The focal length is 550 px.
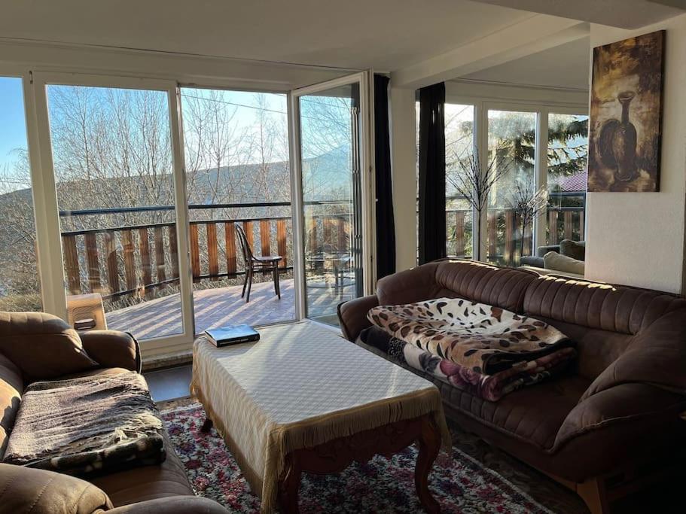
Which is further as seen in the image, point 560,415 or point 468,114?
point 468,114

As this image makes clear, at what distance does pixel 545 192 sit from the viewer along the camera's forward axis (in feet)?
20.1

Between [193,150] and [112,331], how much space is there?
12.6ft

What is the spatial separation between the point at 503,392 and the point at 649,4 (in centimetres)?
191

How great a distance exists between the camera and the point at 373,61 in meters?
4.48

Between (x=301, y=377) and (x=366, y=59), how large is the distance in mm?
2956

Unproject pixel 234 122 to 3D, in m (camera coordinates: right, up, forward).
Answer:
(-1.26, 1.57, 6.36)

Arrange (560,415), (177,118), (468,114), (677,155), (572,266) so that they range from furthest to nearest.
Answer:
(468,114), (177,118), (572,266), (677,155), (560,415)

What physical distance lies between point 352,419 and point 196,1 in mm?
2329

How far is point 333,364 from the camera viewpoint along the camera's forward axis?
2.57 meters

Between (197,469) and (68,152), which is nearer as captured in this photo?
(197,469)

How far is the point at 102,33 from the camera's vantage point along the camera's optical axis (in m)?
3.47

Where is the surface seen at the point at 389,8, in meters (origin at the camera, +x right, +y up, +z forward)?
(0.27, 1.44, 3.17)

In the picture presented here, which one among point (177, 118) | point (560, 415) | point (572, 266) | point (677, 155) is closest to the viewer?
point (560, 415)

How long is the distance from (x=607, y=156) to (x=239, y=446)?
2.46 meters

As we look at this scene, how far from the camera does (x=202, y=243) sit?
6789 mm

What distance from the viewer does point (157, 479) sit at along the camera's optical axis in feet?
5.81

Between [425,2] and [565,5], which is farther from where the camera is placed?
[425,2]

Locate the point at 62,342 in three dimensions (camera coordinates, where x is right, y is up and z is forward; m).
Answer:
(-1.40, -0.43, 2.73)

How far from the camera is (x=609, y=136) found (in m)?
3.02

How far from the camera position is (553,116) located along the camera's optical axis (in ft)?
20.2

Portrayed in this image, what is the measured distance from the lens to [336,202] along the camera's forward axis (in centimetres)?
478

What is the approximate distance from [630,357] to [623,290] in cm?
56
